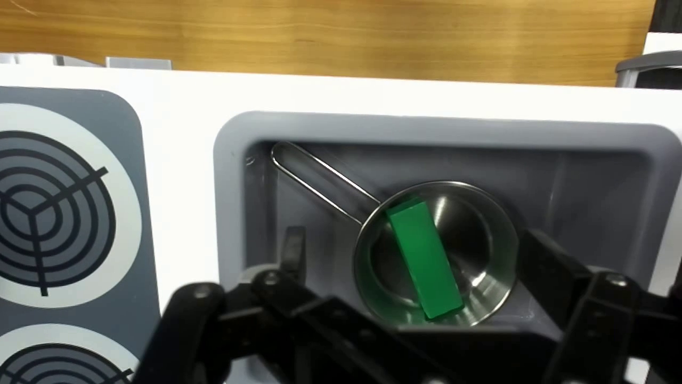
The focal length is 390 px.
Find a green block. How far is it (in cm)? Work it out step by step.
Pixel: (426, 262)
Edges: (406, 265), (445, 250)
Size in pixels = √((445 − 406)² + (265 − 250)²) = 42 px
Actual size ≈ 3.0 cm
Depth = focal length × actual size ÷ size in pixels = 390 × 3.0 ÷ 42 = 27.9 cm
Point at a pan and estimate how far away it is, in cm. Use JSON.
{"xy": [471, 234], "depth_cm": 29.2}
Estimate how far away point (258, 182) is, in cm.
23.5
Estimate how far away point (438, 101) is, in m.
0.202
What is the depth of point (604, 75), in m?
0.709
